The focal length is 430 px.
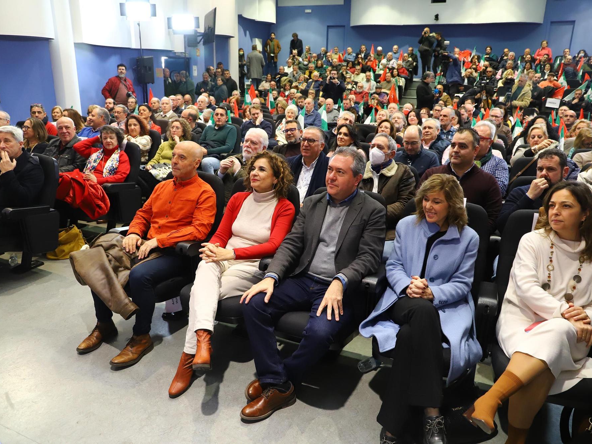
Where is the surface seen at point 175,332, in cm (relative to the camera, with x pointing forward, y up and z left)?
(269, -69, 75)

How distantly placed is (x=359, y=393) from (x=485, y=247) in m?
0.98

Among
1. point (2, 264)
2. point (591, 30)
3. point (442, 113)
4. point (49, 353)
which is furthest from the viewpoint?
point (591, 30)

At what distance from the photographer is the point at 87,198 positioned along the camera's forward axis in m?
3.62

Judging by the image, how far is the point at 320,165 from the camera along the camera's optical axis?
129 inches

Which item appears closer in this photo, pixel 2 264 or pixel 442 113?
pixel 2 264

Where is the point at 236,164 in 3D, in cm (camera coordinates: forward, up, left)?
(362, 48, 50)

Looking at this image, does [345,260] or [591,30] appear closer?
[345,260]

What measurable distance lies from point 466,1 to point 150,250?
17.3 metres

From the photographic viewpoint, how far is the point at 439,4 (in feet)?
53.4

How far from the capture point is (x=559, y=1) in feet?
49.6

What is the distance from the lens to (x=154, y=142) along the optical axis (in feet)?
15.1

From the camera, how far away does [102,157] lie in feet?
13.4

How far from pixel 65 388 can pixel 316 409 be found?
4.15ft

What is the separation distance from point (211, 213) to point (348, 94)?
790cm

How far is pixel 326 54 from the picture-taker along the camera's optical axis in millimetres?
15525

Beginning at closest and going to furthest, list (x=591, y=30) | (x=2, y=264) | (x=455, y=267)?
(x=455, y=267), (x=2, y=264), (x=591, y=30)

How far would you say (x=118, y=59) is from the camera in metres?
10.9

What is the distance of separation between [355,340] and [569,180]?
56.9 inches

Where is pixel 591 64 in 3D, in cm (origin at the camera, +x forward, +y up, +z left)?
(1174, 422, -794)

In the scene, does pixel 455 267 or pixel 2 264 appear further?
pixel 2 264

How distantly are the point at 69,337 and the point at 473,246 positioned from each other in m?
2.36

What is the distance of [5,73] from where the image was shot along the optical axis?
8.10m
